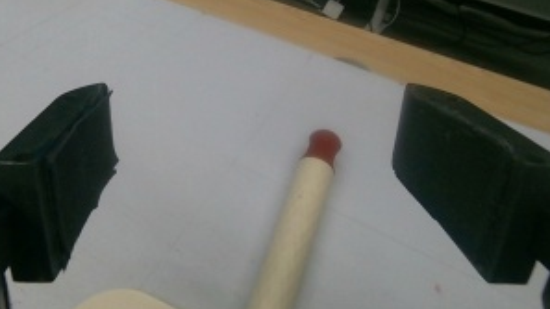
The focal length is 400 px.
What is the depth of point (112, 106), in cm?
30.8
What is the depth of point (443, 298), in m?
0.21
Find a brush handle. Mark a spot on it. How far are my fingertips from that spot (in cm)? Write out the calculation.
Where the fingertips would meet: at (253, 119), depth ≈ 11.2 cm
Brush handle: at (273, 298), depth ≈ 19.4 cm
Forward = object depth - fingertip depth = 19.4 - 11.2 = 8.2 cm
Right of the fingertips ≈ 1.6 cm
Down from the fingertips ≈ 9.2 cm
Distance = √(forward² + right² + down²) = √(8.2² + 1.6² + 9.2²) = 12.4 cm
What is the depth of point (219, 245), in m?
0.23
